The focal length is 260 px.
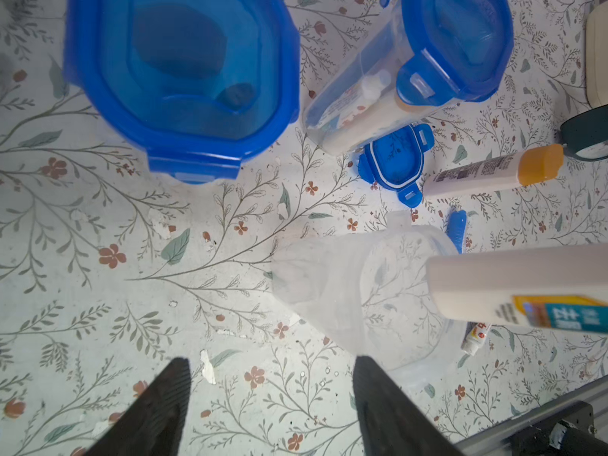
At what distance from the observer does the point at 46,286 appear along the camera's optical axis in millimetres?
173

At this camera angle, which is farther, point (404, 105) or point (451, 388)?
point (451, 388)

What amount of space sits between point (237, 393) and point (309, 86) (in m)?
0.296

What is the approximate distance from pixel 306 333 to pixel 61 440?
210 mm

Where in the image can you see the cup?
[358, 292]

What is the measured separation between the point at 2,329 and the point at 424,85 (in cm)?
32.3

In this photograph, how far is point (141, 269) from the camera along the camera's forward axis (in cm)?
20.1

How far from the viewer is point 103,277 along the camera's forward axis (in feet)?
0.621

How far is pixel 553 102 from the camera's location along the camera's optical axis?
0.470m

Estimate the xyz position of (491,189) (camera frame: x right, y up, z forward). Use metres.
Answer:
(0.190, 0.037, 0.281)

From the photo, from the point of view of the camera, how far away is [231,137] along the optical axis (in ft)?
0.323

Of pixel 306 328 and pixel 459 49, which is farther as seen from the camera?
pixel 306 328

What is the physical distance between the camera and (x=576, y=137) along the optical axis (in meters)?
0.459

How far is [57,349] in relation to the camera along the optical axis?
0.574ft

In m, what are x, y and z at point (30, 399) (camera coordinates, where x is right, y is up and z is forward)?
(-0.201, -0.119, 0.167)

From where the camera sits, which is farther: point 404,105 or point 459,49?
point 404,105

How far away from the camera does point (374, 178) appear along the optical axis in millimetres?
301

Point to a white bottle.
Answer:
(523,284)

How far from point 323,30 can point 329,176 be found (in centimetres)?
15.1
